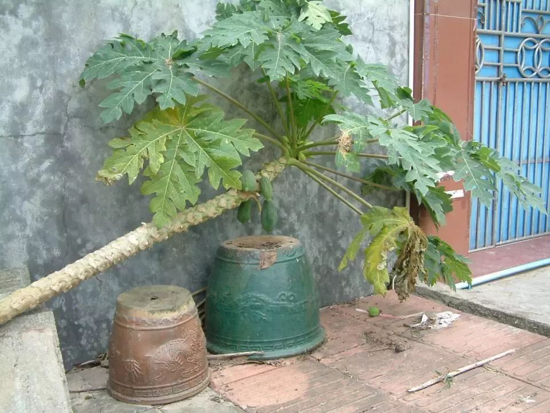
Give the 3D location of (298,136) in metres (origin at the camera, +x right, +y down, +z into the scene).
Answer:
(0.16, -0.48, 4.14)

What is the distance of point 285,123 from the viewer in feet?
13.1

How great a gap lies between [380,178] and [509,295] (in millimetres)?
1401

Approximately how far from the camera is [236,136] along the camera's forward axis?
333cm

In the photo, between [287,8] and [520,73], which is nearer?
[287,8]

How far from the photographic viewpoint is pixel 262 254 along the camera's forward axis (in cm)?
363

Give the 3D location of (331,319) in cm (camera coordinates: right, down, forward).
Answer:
(41, 82, 441)

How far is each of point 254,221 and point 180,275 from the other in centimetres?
66

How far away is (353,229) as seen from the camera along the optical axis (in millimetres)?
4770

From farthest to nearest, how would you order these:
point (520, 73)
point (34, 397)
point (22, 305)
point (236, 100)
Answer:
point (520, 73) → point (236, 100) → point (22, 305) → point (34, 397)

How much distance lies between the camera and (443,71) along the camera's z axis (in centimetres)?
485

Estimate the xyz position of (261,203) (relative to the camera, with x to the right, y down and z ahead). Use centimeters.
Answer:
(-9, -2, 416)

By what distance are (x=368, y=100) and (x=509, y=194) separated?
10.3 feet

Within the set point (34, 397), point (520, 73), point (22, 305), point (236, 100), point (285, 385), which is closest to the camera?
point (34, 397)

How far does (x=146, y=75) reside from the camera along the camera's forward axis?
10.7ft

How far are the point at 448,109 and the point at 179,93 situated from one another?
103 inches

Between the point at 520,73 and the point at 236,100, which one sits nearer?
the point at 236,100

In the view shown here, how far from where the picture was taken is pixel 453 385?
3373mm

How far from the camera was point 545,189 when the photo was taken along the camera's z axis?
6.25m

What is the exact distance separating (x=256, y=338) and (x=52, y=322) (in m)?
1.29

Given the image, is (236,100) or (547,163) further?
(547,163)

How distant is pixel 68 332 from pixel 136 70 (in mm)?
1603

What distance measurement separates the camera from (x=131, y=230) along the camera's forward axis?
12.4ft
